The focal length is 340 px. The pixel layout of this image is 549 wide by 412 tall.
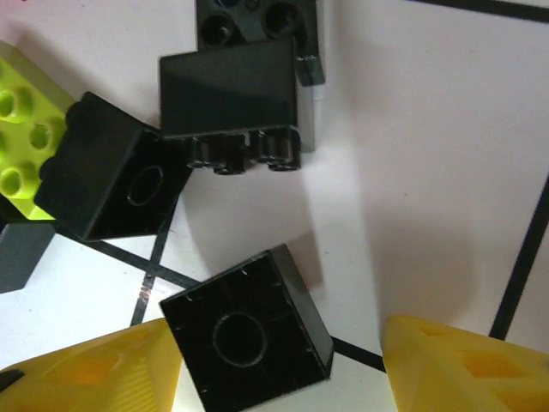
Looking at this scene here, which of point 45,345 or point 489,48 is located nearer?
point 489,48

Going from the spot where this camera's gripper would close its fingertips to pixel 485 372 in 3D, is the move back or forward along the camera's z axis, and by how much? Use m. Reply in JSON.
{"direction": "back", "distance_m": 0.023}

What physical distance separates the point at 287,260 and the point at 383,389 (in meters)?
0.045

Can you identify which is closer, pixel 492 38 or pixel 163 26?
pixel 492 38

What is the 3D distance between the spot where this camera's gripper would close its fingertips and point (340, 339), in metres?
0.017

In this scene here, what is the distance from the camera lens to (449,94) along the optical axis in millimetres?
90

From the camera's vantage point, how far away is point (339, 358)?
96mm

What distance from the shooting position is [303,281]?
9.8 centimetres

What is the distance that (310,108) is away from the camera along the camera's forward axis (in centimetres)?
9.1

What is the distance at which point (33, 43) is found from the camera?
0.123 meters

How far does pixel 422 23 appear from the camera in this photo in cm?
9.2

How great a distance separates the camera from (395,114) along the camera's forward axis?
0.306 feet

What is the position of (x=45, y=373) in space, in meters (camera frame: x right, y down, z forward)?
(-0.043, 0.031, 0.063)

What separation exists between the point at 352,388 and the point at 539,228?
0.065 meters

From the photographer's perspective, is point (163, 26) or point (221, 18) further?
point (163, 26)

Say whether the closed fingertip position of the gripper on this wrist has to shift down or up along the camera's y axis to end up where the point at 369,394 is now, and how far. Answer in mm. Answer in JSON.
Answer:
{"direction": "down", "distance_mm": 17}

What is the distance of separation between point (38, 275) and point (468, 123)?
5.84 inches

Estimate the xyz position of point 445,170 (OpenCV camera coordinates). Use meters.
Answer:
(0.046, -0.011, 0.090)

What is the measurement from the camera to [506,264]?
86 mm

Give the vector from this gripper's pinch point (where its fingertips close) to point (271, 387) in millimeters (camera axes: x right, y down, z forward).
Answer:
(-3, 7, -15)

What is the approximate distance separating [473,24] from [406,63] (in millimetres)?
19

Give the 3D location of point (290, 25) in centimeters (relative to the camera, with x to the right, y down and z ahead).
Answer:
(0.4, -4.3, 7.9)

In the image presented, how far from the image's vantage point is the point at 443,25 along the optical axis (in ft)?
0.297

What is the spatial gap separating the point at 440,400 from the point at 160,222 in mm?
86

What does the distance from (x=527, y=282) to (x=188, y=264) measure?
94mm
